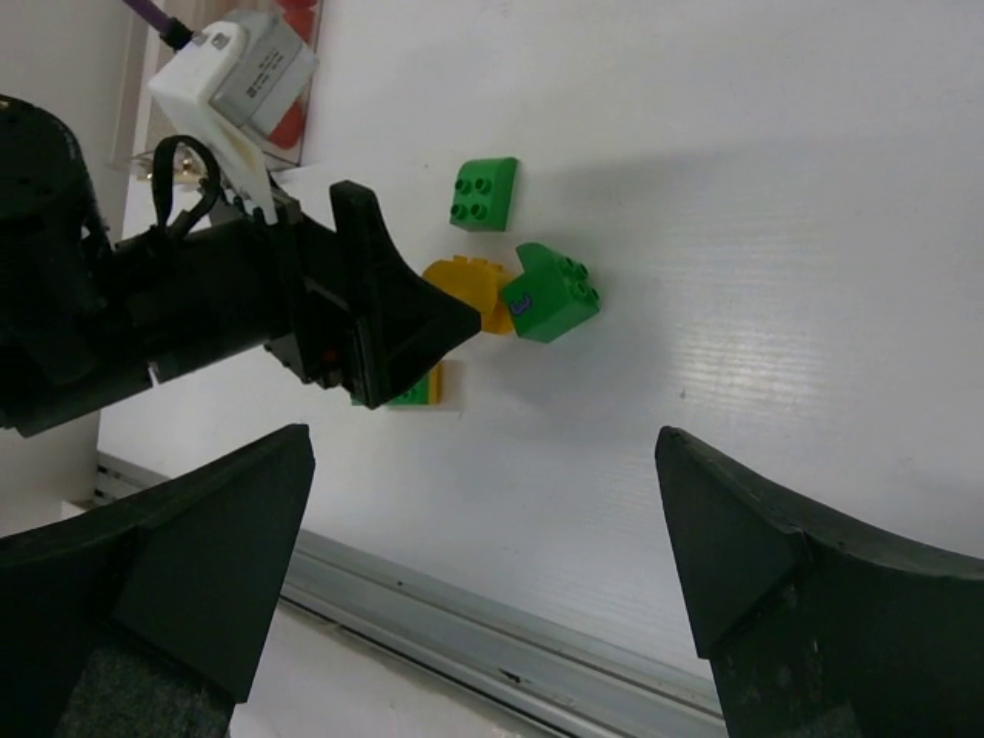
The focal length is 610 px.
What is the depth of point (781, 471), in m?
0.277
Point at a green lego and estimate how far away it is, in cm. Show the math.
Position in the image: (483, 185)
Edges: (476, 230), (489, 159)
Apparent span = sqrt((489 - 476)^2 + (230 - 159)^2) = 72 px
Physical span ≈ 4.5 cm
Depth = focal length * physical span / apparent span = 610 * 4.5 / 72 = 38.1 cm
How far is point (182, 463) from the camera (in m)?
0.594
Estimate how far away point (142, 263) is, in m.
0.230
